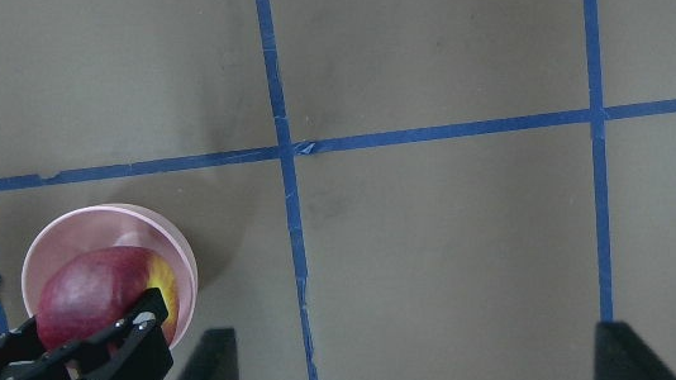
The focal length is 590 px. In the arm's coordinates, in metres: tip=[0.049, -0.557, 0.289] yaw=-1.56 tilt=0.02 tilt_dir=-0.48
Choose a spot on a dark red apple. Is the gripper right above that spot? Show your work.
Dark red apple: pixel (91, 293)
Going straight down, the gripper lands at: (384, 169)
Offset right in the image ~ -0.183 m
Offset up in the image ~ -0.056 m
Image right, in the arm's axes = (cos(yaw), sin(yaw)) = (cos(-1.56), sin(-1.56)) = (0.011, -1.000)
Image up, in the arm's axes = (-sin(yaw), cos(yaw)) = (1.000, 0.011)
Move = offset right * image right + offset up * image up = -0.183 * (0.011, -1.000) + (-0.056) * (1.000, 0.011) = (-0.058, 0.182) m
Target = tip + move = (0.049, -0.557) + (-0.058, 0.182) = (-0.009, -0.375) m
Length of the move = sqrt((-0.058)**2 + 0.182**2) = 0.191 m
Lined up (within 0.02 m)? 0.191 >= 0.02, so no
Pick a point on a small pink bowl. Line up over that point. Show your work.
Small pink bowl: pixel (94, 227)
Going straight down, the gripper lands at: (384, 169)
Offset right in the image ~ -0.211 m
Offset up in the image ~ -0.032 m
Image right, in the arm's axes = (cos(yaw), sin(yaw)) = (cos(-1.56), sin(-1.56)) = (0.011, -1.000)
Image up, in the arm's axes = (-sin(yaw), cos(yaw)) = (1.000, 0.011)
Move = offset right * image right + offset up * image up = -0.211 * (0.011, -1.000) + (-0.032) * (1.000, 0.011) = (-0.034, 0.211) m
Target = tip + move = (0.049, -0.557) + (-0.034, 0.211) = (0.015, -0.346) m
Length of the move = sqrt((-0.034)**2 + 0.211**2) = 0.214 m
Lined up before moving (within 0.02 m)? 0.214 >= 0.02, so no
